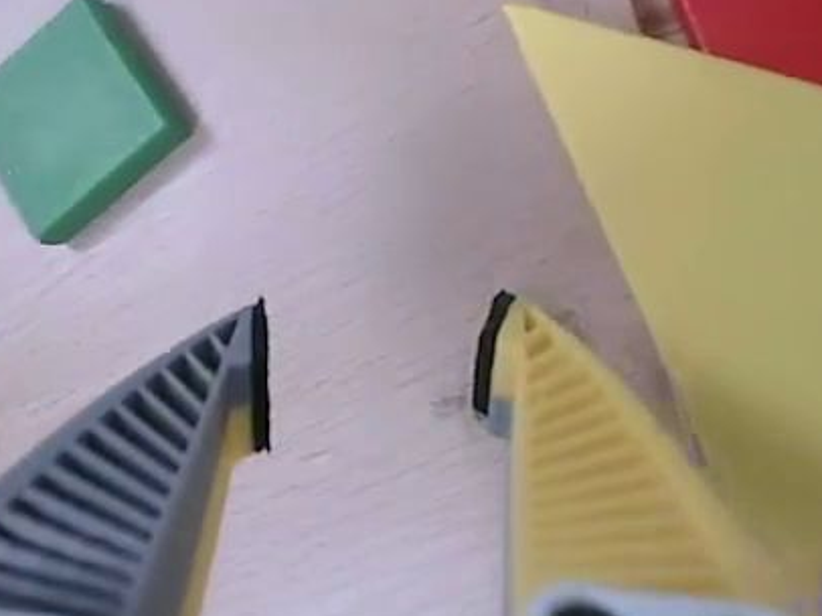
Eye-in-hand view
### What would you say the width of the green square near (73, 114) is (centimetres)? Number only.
3.9

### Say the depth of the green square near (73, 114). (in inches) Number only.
6.9

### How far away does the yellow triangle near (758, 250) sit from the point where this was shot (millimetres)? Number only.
137

